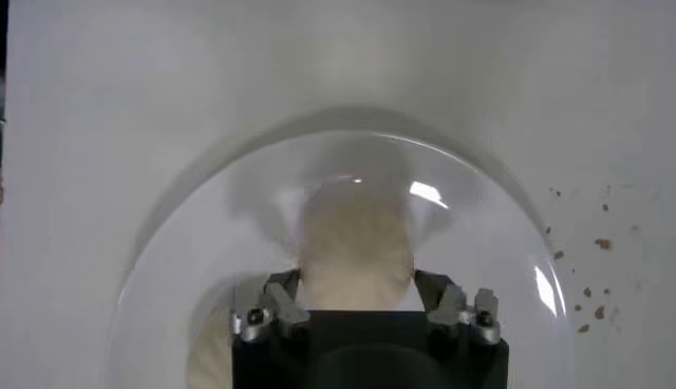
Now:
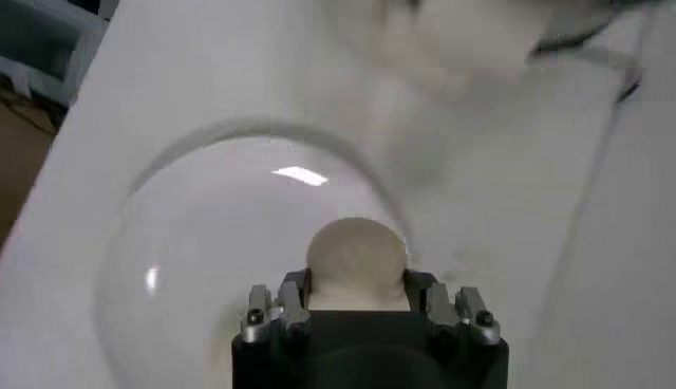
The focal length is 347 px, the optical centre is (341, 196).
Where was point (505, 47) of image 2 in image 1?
out of view
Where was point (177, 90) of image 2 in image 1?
[133, 131]
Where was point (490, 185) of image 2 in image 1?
[615, 101]
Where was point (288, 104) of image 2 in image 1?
[289, 92]
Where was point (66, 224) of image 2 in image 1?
[54, 366]
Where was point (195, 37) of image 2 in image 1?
[129, 49]
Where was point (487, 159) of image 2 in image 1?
[598, 64]
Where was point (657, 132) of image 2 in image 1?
out of view
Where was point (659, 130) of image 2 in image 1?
out of view
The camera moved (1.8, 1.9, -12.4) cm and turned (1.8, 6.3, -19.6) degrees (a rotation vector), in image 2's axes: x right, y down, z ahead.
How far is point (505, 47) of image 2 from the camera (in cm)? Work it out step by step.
Same point in image 1: out of view, so can't triangulate
Estimated depth ≈ 21.1 cm
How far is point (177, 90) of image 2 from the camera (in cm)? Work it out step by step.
Same point in image 1: (133, 131)
Lens distortion: small
Corrected for the turn = (133, 131) rotated by (-1.8, -6.3, 19.6) degrees = (116, 61)
Disparity in x = 116 - 177 = -61 px
Pixels from centre = 116 - 341 = -225 px
Depth = (focal length * move right - pixels from centre * move ahead) / disparity = (347 * 1.8 - (-225) * (-12.4)) / (-61) = (624.6 - 2790) / (-61) = -2165.4 / (-61) = 35.5 cm
